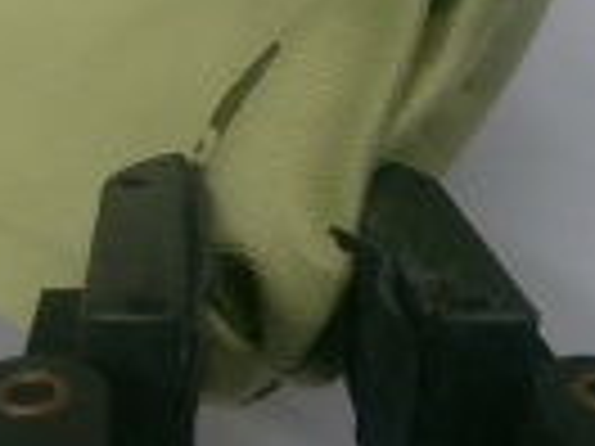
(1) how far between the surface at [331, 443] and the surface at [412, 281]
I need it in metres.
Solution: 0.059 metres.
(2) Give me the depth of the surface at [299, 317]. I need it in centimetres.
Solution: 9.5 centimetres.
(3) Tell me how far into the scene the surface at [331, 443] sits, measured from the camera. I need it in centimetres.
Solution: 13.3 centimetres.
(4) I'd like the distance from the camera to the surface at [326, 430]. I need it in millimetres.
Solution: 134 millimetres.
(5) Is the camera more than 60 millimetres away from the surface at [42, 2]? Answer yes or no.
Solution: Yes.
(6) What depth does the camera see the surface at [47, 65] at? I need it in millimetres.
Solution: 144 millimetres.
